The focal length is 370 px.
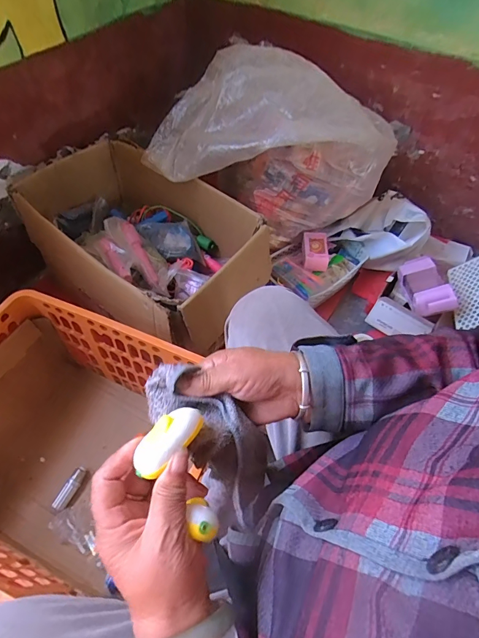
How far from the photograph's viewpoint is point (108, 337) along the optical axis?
71.4 centimetres

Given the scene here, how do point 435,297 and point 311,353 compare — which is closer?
point 311,353

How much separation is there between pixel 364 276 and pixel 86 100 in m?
0.965

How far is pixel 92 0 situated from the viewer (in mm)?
945

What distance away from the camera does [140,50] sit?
1.186 metres

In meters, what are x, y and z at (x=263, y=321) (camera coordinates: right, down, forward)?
(0.030, 0.003, 0.460)

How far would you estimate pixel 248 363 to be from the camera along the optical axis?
318mm

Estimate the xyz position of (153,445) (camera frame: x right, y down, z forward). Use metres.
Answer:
(-0.063, 0.093, 0.272)

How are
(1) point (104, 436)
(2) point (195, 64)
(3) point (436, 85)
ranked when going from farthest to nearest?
(2) point (195, 64) → (3) point (436, 85) → (1) point (104, 436)

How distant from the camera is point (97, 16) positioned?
97.7 centimetres

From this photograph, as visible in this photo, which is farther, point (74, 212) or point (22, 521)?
point (74, 212)

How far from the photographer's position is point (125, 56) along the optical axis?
44.57 inches

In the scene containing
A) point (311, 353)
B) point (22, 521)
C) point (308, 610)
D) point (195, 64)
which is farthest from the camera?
point (195, 64)

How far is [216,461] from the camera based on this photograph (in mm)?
321

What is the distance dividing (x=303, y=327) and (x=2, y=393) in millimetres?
717

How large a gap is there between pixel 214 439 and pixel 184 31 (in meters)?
1.496

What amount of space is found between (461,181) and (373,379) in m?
1.018

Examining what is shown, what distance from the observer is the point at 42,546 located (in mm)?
689

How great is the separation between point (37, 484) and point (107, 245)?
0.540m

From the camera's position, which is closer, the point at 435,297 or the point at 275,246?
the point at 435,297

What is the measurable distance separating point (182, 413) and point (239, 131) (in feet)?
2.469

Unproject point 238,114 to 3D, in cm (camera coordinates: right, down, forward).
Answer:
(-0.3, -47.7, 86.5)

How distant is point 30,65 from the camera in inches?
34.33
